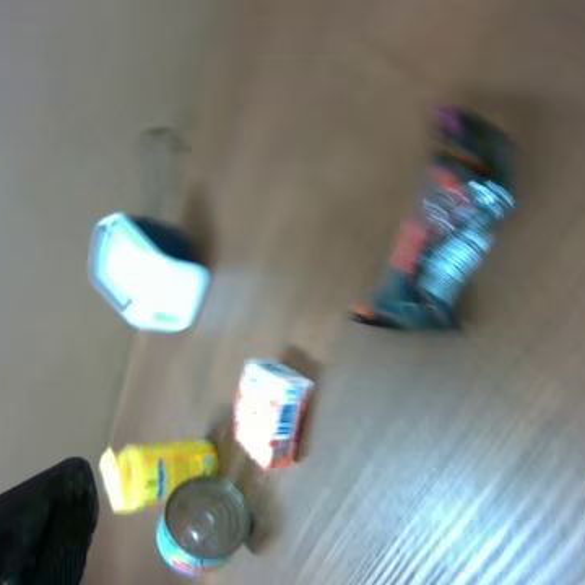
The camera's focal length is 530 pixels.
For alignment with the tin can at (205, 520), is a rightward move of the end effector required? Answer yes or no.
No.
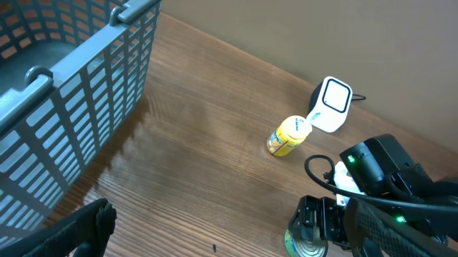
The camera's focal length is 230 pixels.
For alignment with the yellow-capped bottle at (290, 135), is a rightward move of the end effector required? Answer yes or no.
Yes.
